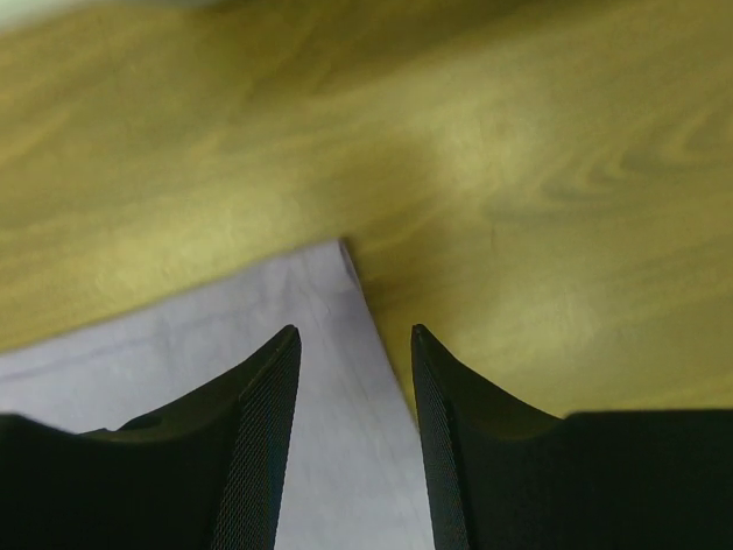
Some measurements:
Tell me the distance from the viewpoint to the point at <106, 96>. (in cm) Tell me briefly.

Seen from the camera, the point at <106, 96> lies at a depth of 16.8cm.

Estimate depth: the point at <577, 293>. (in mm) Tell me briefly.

In this image, the depth of the point at <577, 293> is roughly 168mm.

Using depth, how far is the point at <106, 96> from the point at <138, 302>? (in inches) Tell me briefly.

distance from the point at <106, 96> to the point at <138, 302> is roughly 3.1in

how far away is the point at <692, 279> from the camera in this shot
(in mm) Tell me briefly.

Along the camera's viewing axis, the point at <692, 279> is 164mm out.

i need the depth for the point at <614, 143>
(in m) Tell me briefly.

Looking through the camera, the point at <614, 143> is about 0.157m away.

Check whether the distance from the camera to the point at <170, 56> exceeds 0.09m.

yes

